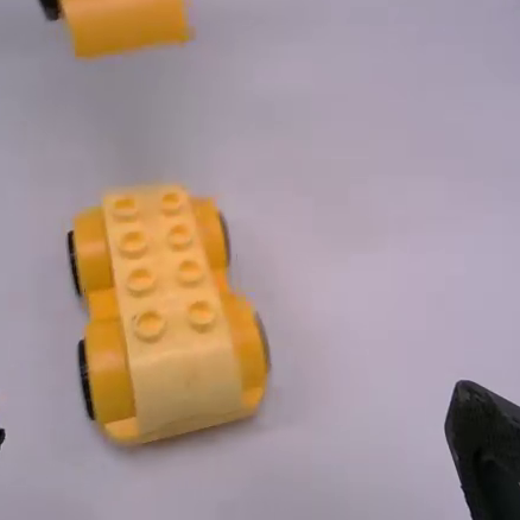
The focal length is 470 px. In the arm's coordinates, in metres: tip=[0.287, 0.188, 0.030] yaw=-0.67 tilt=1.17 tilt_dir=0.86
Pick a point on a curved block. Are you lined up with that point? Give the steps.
Curved block: pixel (125, 16)
Going straight down, the gripper lands at: (201, 494)
Gap right in the picture ≈ -0.029 m
Gap up in the picture ≈ 0.092 m
Picture right, in the arm's axes = (cos(yaw), sin(yaw)) = (cos(-0.67), sin(-0.67)) = (0.784, -0.621)
Picture up, in the arm's axes = (-sin(yaw), cos(yaw)) = (0.621, 0.784)
Move = gap right * picture right + gap up * picture up = -0.029 * (0.784, -0.621) + 0.092 * (0.621, 0.784) = (0.034, 0.090) m
Target = tip + move = (0.287, 0.188) + (0.034, 0.090) = (0.321, 0.278) m
Length of the move = sqrt(0.034^2 + 0.090^2) = 0.096 m
Lined up (within 0.02 m)? 0.096 >= 0.02, so no
